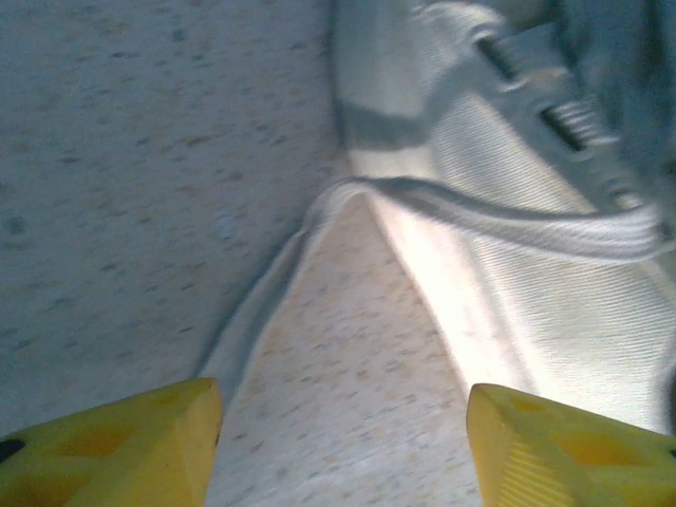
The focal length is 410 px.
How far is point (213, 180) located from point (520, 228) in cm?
10.5

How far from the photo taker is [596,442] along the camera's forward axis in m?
0.07

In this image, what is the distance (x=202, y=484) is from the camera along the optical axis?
0.277 feet

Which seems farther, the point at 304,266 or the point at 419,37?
the point at 304,266

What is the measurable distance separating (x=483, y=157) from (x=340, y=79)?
0.235 ft

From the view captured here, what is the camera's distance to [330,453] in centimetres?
16.0

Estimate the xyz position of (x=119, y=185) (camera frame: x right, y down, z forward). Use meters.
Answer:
(-0.075, -0.023, 0.140)

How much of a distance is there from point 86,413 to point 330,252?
104mm

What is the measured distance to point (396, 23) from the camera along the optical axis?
0.429 ft

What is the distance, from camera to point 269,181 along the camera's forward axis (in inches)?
6.17

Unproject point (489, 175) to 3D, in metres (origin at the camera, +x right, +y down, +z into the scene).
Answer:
(0.047, -0.024, 0.126)

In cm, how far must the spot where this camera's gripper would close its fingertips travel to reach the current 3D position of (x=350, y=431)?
8.0

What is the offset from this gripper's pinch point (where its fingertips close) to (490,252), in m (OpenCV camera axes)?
(0.047, -0.034, 0.036)

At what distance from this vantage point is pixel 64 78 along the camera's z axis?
136 millimetres

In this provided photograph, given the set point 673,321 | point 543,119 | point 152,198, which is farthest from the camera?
point 152,198

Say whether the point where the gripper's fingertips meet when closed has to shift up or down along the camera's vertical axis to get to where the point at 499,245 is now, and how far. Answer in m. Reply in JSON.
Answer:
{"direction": "up", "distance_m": 0.036}

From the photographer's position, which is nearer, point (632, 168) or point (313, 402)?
point (632, 168)

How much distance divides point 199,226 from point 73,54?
0.230 feet

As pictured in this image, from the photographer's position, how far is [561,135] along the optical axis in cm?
12.1

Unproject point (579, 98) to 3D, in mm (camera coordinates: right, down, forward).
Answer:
(73, -47, 123)

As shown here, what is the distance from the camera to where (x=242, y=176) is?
154 mm

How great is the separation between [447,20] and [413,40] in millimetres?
11

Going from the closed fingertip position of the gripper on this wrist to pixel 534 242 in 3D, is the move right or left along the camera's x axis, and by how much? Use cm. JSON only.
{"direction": "right", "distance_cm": 5.5}

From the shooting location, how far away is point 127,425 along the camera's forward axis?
0.07 meters

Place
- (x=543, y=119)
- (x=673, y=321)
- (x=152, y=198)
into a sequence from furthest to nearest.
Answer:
(x=152, y=198)
(x=543, y=119)
(x=673, y=321)

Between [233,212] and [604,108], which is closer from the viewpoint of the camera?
[604,108]
